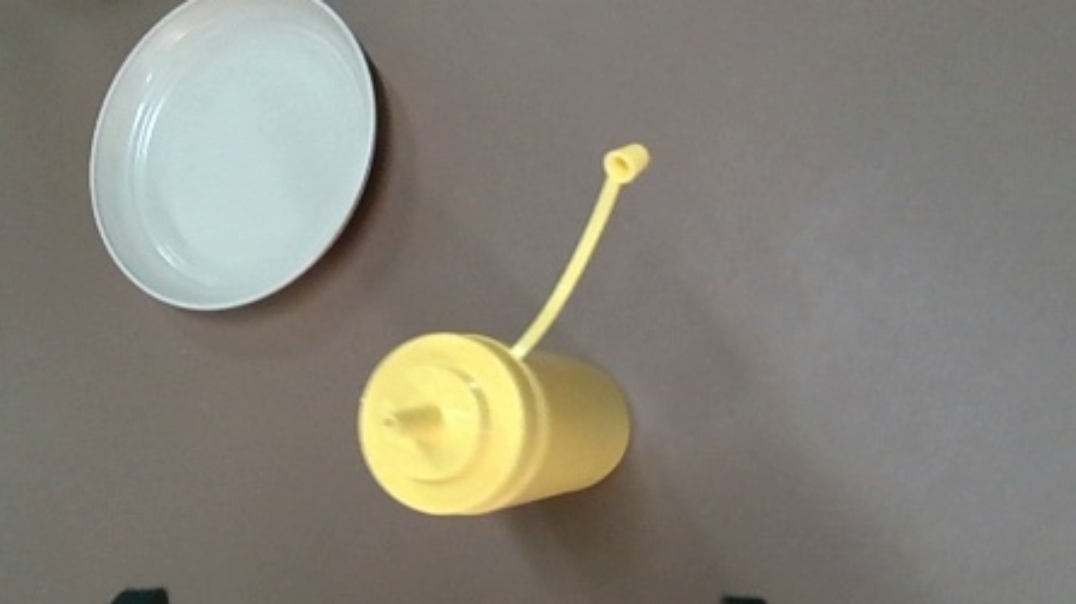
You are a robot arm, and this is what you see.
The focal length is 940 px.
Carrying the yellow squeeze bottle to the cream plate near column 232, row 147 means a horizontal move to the left in the frame.
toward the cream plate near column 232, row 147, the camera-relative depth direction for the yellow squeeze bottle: farther
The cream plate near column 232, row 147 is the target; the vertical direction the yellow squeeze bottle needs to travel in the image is up.
